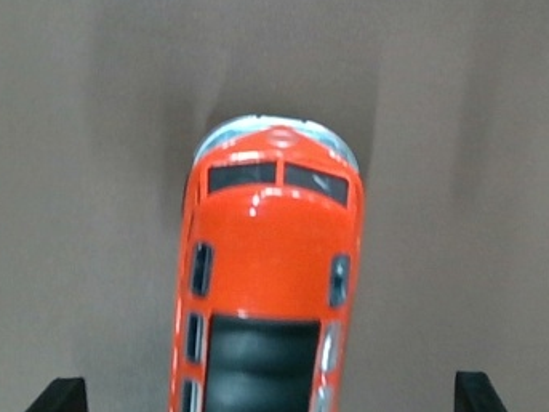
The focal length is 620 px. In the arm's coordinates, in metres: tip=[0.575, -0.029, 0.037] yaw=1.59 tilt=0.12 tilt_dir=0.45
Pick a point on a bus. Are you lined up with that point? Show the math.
Bus: at (264, 339)
Where the gripper would land: (274, 387)
Offset right in the picture ≈ -0.002 m
Offset up in the picture ≈ 0.018 m
Picture right, in the arm's axes = (cos(yaw), sin(yaw)) = (cos(1.59), sin(1.59)) = (-0.019, 1.000)
Picture up, in the arm's axes = (-sin(yaw), cos(yaw)) = (-1.000, -0.019)
Move = offset right * picture right + offset up * picture up = -0.002 * (-0.019, 1.000) + 0.018 * (-1.000, -0.019) = (-0.018, -0.002) m
Goal = tip + move = (0.575, -0.029) + (-0.018, -0.002) = (0.557, -0.031) m
Distance to move = sqrt((-0.018)^2 + (-0.002)^2) = 0.018 m
Lined up (within 0.02 m)? 0.018 < 0.02, so yes
